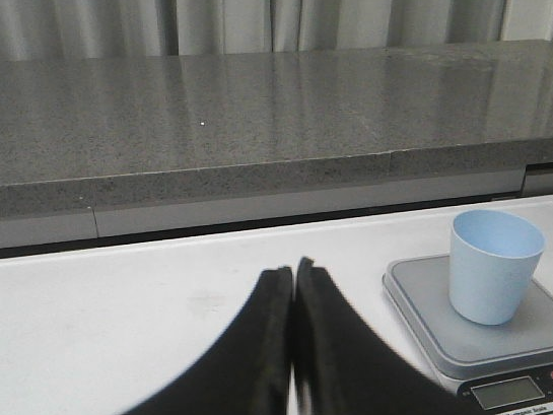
<question>Give me the depth of point (366,191).
a: 673mm
b: 1435mm</question>
<answer>a: 673mm</answer>
<question>What is the distance between the camera and point (354,31)?
a: 341mm
b: 1229mm
c: 648mm</question>
<answer>b: 1229mm</answer>
<question>What distance separates point (191,239) from the camera?
a: 638mm
b: 1122mm
c: 363mm</question>
<answer>a: 638mm</answer>
